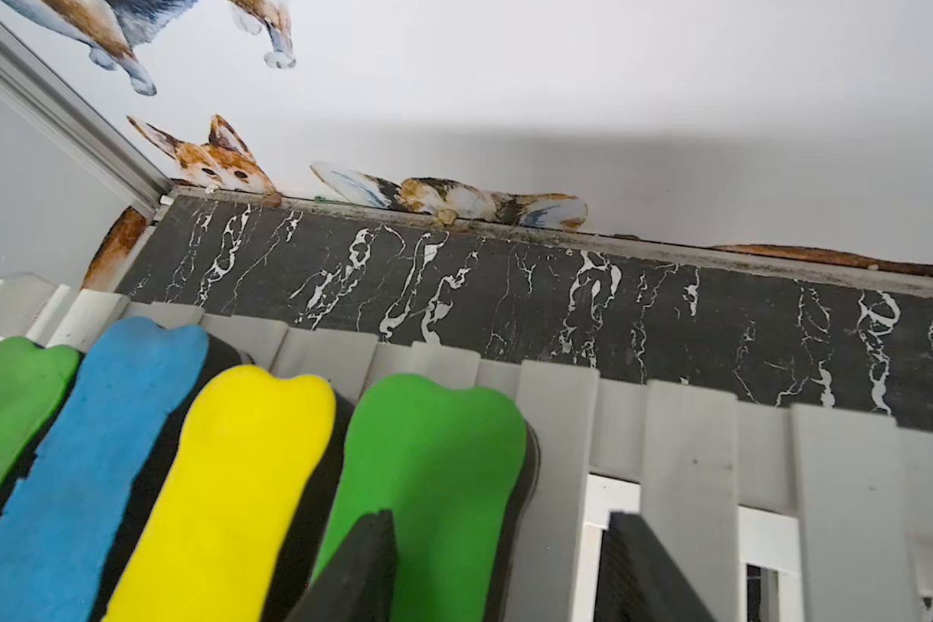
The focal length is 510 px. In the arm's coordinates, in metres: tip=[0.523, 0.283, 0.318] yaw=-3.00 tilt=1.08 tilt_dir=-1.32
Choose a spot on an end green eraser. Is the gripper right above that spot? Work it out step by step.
End green eraser: at (427, 479)
Spot straight below the gripper: (506, 539)
Gap right in the picture ≈ -0.016 m
Gap up in the picture ≈ 0.009 m
Picture right, in the arm's axes = (cos(yaw), sin(yaw)) = (cos(-3.00), sin(-3.00)) = (-0.990, -0.141)
Picture up, in the arm's axes = (-sin(yaw), cos(yaw)) = (0.141, -0.990)
Move = gap right × picture right + gap up × picture up = -0.016 × (-0.990, -0.141) + 0.009 × (0.141, -0.990) = (0.017, -0.007) m
Target = tip + move = (0.523, 0.283) + (0.017, -0.007) = (0.540, 0.276) m
Distance to move = √(0.017² + (-0.007)²) = 0.018 m
Lined up (within 0.02 m)? 0.018 < 0.02, so yes
